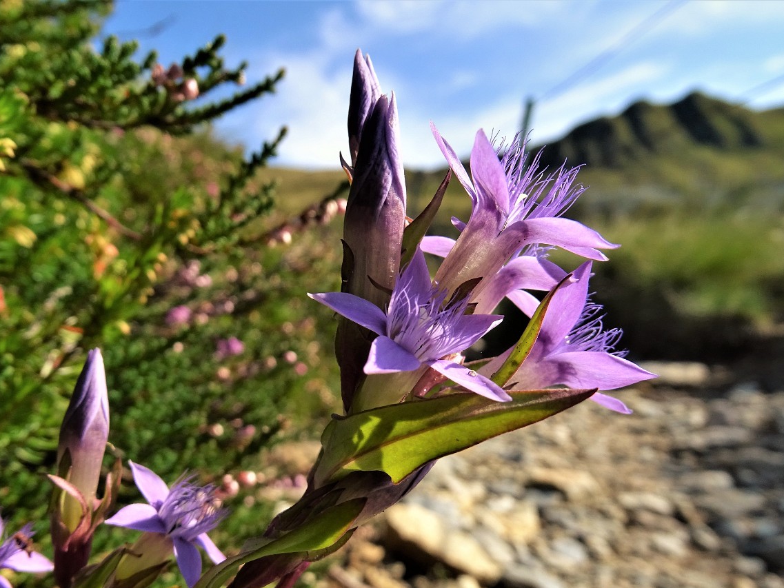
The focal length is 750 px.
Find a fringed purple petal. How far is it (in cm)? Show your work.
Position in the image: (598, 369)
Opposite edges: (552, 362), (656, 376)
Size in the image = √((656 - 552)² + (376 - 362)²) = 105 px
Physical size ≈ 1.2 cm
Distance from the camera = focal length × physical size / size in the image = 750 × 1.2 / 105 = 8.6 cm
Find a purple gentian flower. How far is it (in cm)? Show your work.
Position in the image: (418, 328)
Opposite edges: (308, 296), (509, 398)
Size in the image = √((509 - 308)² + (398 - 296)²) = 225 px
Physical size ≈ 2.5 cm
Distance from the camera = focal length × physical size / size in the image = 750 × 2.5 / 225 = 8.3 cm
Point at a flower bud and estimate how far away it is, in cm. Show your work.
Position in the image: (83, 437)
Opposite edges: (72, 530), (96, 349)
Size in the image = √((96 - 72)² + (530 - 349)²) = 183 px
Physical size ≈ 2.4 cm
Distance from the camera = focal length × physical size / size in the image = 750 × 2.4 / 183 = 9.8 cm
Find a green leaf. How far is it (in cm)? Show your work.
Position in the image: (429, 429)
Opposite edges: (320, 456), (595, 391)
Size in the image = √((595 - 320)² + (456 - 391)²) = 283 px
Physical size ≈ 2.9 cm
Distance from the camera = focal length × physical size / size in the image = 750 × 2.9 / 283 = 7.7 cm
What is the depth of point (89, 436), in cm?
9.7
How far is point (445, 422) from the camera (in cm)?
7.5
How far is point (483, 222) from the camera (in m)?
0.088
